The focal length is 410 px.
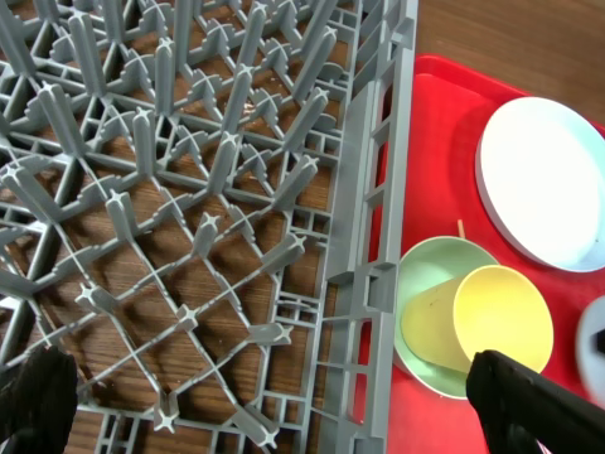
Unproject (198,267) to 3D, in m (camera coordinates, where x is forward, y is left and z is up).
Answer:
(0.303, 0.079, -0.031)

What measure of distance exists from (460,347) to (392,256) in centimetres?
7.4

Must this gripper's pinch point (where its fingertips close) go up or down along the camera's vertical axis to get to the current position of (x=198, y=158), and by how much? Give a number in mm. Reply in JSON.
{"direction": "up", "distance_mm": 87}

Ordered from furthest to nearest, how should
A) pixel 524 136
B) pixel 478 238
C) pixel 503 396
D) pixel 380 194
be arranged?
pixel 524 136
pixel 478 238
pixel 380 194
pixel 503 396

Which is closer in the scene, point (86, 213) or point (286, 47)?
point (86, 213)

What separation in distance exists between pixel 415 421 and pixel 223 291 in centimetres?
18.3

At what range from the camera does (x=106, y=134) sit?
11.59 inches

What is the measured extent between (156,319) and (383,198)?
0.583ft

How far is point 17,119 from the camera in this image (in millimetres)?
283

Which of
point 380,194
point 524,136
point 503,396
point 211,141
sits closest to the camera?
point 503,396

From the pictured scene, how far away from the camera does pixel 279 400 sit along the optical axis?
0.29 meters

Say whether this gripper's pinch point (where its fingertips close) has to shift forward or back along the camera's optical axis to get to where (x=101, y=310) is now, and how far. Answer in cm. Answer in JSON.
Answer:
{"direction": "forward", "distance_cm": 16.3}

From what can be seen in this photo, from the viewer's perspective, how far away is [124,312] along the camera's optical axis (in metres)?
0.28

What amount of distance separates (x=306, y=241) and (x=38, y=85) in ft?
0.78

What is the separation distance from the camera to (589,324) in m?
0.35

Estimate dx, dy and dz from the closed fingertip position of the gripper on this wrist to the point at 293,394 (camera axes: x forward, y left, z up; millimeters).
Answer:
(204, 0, -88)

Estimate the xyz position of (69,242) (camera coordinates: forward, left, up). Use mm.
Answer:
(273, 162, -11)

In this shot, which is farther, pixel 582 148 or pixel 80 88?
pixel 582 148

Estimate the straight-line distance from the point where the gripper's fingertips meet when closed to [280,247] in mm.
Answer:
167

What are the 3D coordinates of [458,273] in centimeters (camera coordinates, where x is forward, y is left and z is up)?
(35.4, -13.1, -3.9)

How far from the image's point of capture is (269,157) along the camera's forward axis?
0.33 meters

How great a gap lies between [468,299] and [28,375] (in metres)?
0.26

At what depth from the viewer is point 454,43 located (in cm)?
45.9

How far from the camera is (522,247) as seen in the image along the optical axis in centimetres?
39.0

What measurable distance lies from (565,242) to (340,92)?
0.886ft

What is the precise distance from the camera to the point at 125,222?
237 millimetres

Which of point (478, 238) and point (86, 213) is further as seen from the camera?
point (478, 238)
